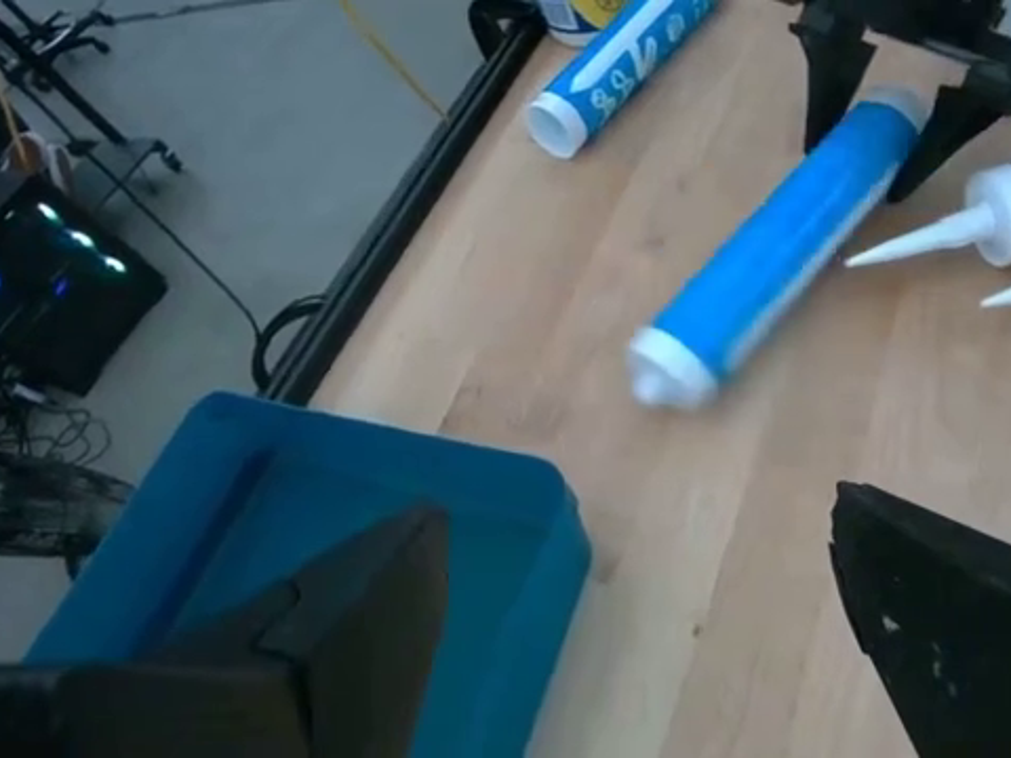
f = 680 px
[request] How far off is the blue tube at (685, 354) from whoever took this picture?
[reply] 32.3cm
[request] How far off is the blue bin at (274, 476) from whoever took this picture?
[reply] 43.4cm
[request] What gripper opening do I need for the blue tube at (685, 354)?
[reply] 4.5cm
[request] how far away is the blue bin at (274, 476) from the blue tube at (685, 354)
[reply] 27.7cm
